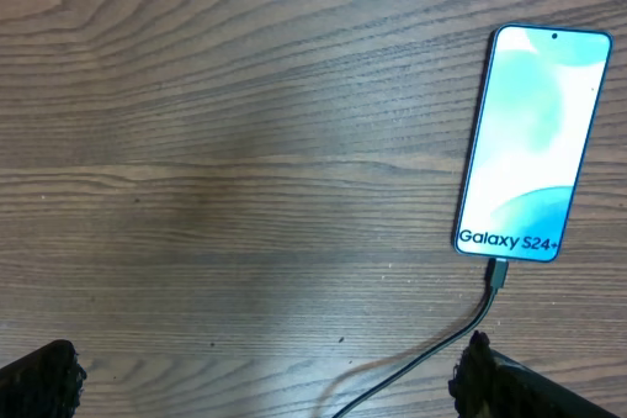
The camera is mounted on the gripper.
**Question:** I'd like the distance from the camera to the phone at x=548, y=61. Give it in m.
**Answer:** 0.263

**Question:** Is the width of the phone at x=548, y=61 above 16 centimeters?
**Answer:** no

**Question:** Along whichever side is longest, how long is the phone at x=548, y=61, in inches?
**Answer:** 6.2

